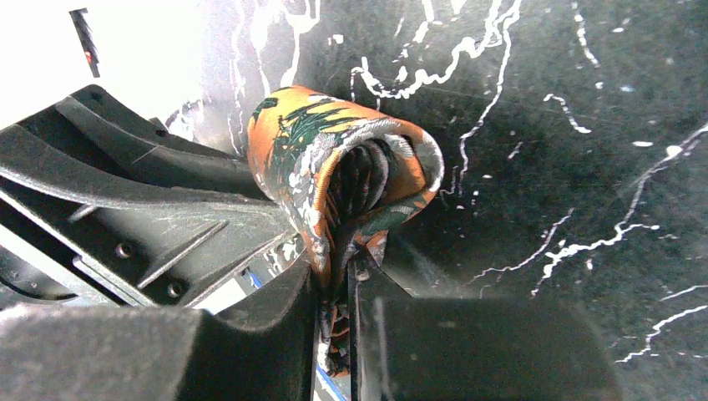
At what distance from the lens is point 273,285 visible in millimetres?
94

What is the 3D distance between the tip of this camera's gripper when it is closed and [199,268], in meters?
0.074

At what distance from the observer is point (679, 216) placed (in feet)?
0.258

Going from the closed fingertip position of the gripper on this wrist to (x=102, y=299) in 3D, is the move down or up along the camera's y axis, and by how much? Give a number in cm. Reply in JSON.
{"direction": "down", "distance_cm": 2.5}

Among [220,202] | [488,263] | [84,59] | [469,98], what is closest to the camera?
[469,98]

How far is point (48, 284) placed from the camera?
172 mm

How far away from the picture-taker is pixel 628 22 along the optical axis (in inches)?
2.83

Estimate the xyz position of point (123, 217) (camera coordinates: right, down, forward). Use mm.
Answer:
(-102, 6, 158)

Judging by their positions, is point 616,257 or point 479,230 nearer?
point 616,257

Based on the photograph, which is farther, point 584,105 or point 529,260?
point 529,260

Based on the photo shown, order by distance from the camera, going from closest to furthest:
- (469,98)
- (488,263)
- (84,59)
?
(469,98), (488,263), (84,59)

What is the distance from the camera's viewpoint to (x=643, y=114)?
7.6 cm

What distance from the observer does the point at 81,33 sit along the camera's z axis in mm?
481

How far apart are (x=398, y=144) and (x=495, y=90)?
0.100 feet

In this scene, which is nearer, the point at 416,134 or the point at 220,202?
the point at 416,134

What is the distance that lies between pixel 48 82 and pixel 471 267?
0.623 metres

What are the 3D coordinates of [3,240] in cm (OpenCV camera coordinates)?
(-14.1, 1.4, 14.4)

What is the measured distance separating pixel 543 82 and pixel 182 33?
23.7 centimetres

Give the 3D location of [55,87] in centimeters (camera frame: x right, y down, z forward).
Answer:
(-42.3, -16.5, 50.6)

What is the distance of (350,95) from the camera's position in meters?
0.142

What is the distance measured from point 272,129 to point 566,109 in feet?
0.289

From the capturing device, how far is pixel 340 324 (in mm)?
125

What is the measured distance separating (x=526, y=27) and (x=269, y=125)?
8.4 cm

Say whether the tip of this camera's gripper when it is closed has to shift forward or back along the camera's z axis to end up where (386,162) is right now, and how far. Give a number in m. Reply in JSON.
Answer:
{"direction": "back", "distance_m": 0.031}

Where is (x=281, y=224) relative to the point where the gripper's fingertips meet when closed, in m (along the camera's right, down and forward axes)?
(-0.024, -0.009, 0.011)

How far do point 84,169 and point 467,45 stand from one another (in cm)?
14.8

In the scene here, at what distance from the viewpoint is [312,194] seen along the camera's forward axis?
0.097 meters
